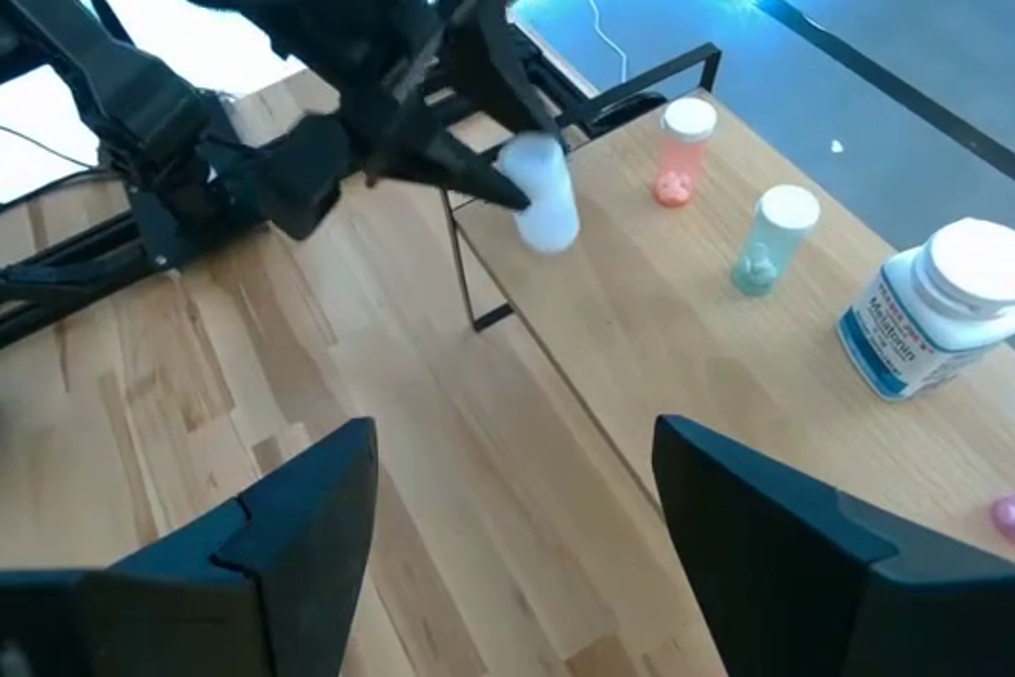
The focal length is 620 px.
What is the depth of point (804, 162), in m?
1.67
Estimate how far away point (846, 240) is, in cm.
35.1
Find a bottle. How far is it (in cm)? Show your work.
Location: (540, 193)
Edges: (520, 133), (562, 250)
Span in pixels = √((562 - 520)² + (250 - 133)²) = 124 px
Physical span ≈ 6.7 cm
Distance from the camera = focal length × physical span / span in pixels = 620 × 6.7 / 124 = 33.5 cm
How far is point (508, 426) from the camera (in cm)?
47.5
